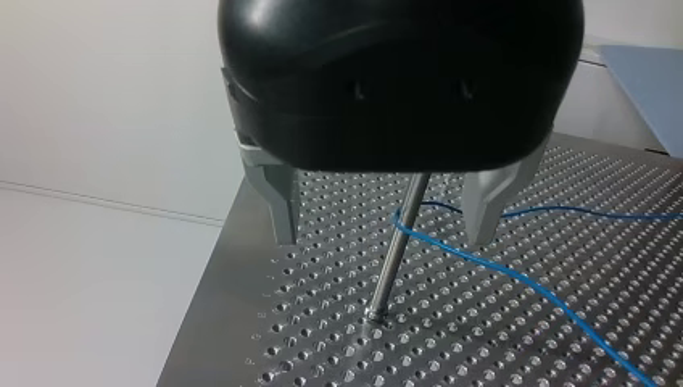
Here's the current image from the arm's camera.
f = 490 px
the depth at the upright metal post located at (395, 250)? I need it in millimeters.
332mm.
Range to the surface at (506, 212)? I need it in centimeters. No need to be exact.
54cm.
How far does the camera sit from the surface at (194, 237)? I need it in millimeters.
1408mm.
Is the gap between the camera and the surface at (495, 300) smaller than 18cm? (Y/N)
N.
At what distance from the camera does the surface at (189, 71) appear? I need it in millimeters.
1218mm.
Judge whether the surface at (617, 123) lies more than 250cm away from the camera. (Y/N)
N.
